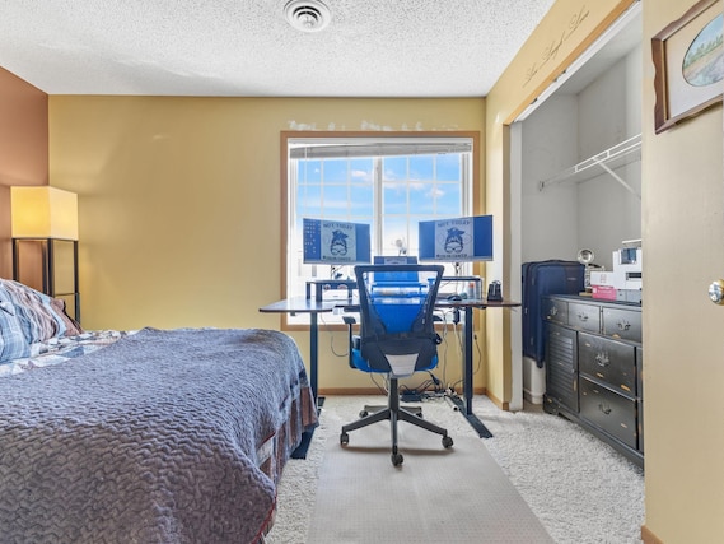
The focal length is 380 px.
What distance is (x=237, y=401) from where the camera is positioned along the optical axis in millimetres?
1102

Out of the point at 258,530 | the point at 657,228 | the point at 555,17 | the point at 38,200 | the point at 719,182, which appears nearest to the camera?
the point at 258,530

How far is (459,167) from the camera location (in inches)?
131

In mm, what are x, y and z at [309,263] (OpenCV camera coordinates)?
(-384, -65, 2778)

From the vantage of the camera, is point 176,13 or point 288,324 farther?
point 288,324

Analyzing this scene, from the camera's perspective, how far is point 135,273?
3096 millimetres

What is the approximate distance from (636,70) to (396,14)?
172 centimetres

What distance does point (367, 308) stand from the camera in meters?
2.13

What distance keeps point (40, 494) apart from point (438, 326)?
2848mm

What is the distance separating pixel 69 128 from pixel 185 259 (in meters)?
1.40

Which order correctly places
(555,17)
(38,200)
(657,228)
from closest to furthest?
(657,228)
(555,17)
(38,200)

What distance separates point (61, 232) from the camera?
2736mm

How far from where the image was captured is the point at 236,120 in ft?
10.2

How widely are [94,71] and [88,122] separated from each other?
524 mm

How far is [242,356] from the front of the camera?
1.50 metres

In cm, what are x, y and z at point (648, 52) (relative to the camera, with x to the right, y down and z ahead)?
(108, -83, 145)

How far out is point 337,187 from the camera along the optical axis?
3341 mm

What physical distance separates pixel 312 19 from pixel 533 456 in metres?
2.75

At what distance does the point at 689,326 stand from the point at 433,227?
1.79m

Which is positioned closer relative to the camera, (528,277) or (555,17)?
(555,17)

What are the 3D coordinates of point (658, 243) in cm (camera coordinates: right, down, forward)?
(110, -10, 142)

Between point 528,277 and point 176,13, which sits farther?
point 528,277

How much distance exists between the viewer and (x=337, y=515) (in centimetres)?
163
